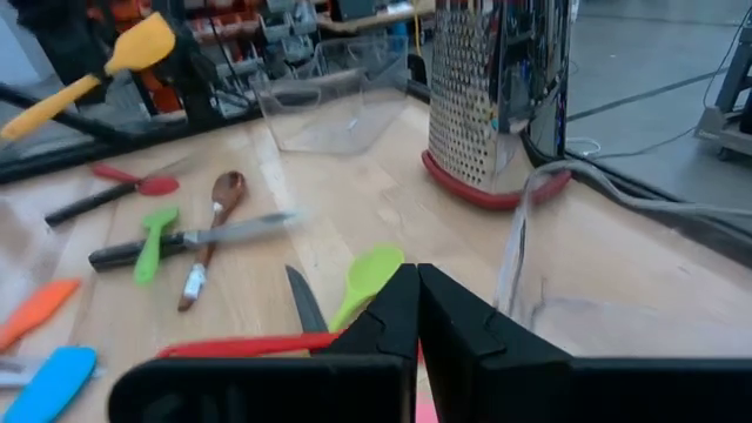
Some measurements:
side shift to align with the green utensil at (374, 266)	Left by 0.014 m.
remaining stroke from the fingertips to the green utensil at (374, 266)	0.192 m.
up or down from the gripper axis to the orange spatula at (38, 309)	Down.
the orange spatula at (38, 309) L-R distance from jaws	Left by 0.320 m.
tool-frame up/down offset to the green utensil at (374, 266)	Down by 0.100 m.
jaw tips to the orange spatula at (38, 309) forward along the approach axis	0.193 m.
